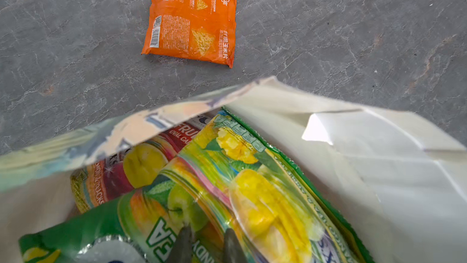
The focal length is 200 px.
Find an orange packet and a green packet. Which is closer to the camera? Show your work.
Orange packet: pixel (191, 28), depth ≈ 31.8 cm
Green packet: pixel (229, 183), depth ≈ 11.0 cm
Compare the depths: 11.0 < 31.8
Closer to the camera: green packet
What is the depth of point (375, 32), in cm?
38.8
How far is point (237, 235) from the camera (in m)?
0.098
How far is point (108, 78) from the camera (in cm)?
31.5
